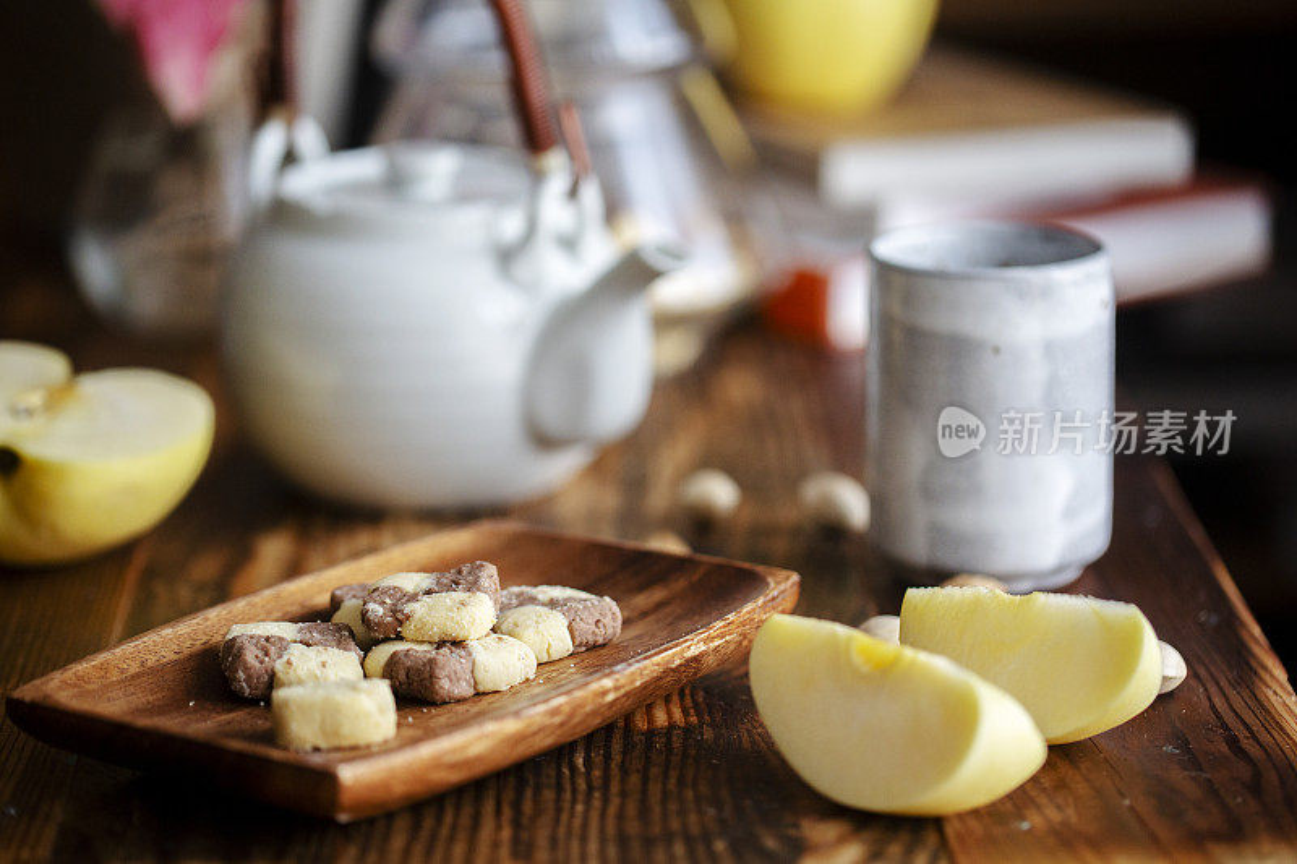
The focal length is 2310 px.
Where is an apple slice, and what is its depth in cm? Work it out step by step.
Pixel: (886, 722)
Edge pixels: (749, 667), (1031, 774)
Size in the image = √((1031 − 749)² + (774 − 667)²) = 302 px
Actual size ≈ 7.1 cm
Depth = focal length × actual size / size in the image = 2310 × 7.1 / 302 = 54.3 cm
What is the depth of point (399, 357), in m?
0.731
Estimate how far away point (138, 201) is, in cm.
96.2
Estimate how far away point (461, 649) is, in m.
0.581
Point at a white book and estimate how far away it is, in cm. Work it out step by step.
Pixel: (983, 140)
Edge pixels: (756, 140), (1190, 133)
Size in the image = √((1190 − 756)² + (140 − 133)²) = 434 px
Actual size ≈ 18.6 cm
Depth = focal length × actual size / size in the image = 2310 × 18.6 / 434 = 99.0 cm
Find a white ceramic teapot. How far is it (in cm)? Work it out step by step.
Pixel: (435, 326)
Edge pixels: (224, 320), (649, 333)
Size in the image = √((649 − 224)² + (333 − 320)²) = 425 px
Actual size ≈ 13.7 cm
Depth = focal length × actual size / size in the image = 2310 × 13.7 / 425 = 74.5 cm
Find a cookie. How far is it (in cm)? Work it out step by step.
Pixel: (451, 667)
Edge pixels: (365, 670), (535, 663)
Size in the image = √((535 − 365)² + (670 − 663)²) = 170 px
Actual size ≈ 4.3 cm
Depth = focal length × actual size / size in the image = 2310 × 4.3 / 170 = 58.4 cm
